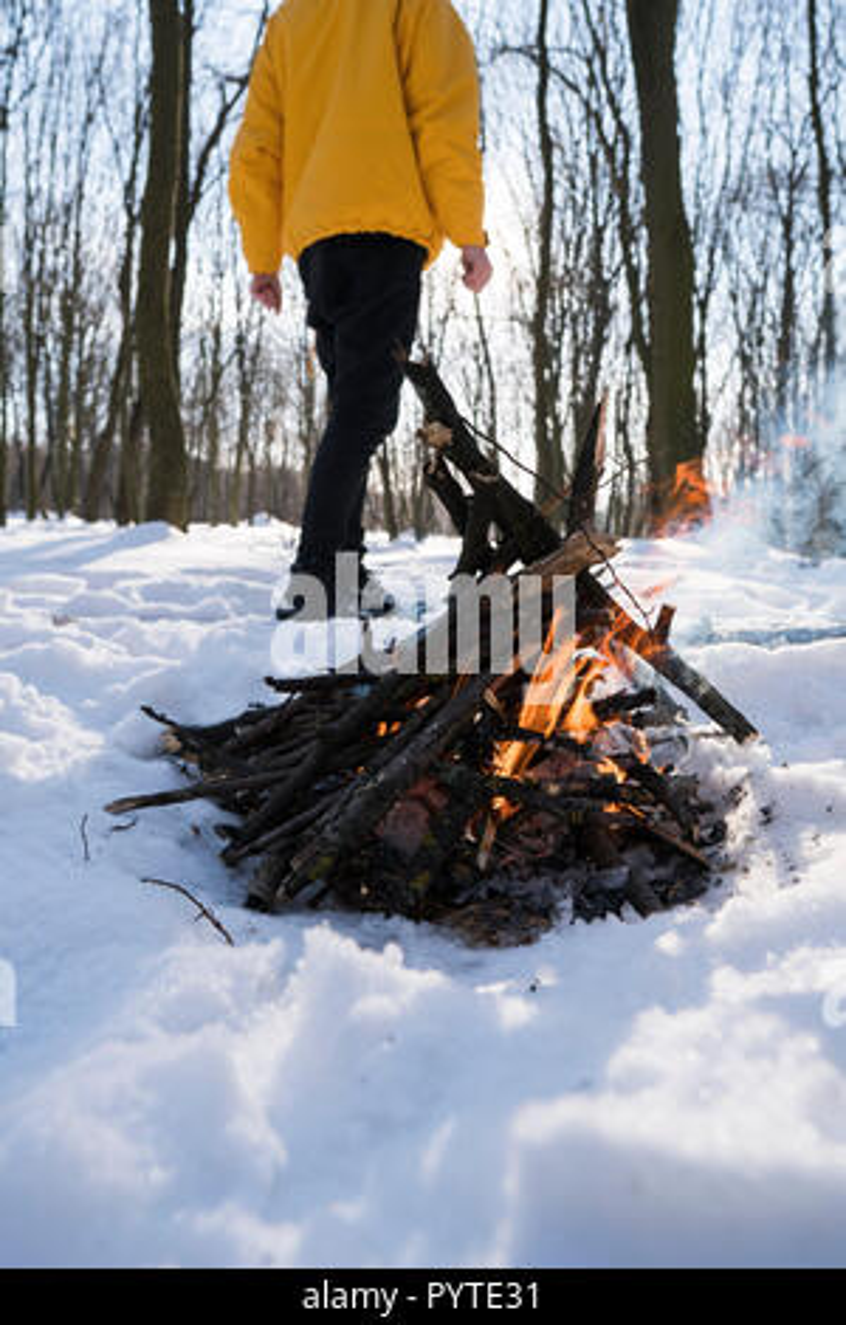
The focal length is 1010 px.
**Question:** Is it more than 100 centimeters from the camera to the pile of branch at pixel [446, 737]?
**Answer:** yep

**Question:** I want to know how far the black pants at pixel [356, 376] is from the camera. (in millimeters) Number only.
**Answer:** 2109

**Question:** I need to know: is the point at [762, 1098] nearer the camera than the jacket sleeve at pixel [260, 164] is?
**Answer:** yep

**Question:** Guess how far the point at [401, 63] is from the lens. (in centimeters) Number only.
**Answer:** 204.4

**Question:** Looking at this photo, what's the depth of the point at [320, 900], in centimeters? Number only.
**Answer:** 127.5

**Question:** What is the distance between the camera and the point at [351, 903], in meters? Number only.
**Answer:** 1.281

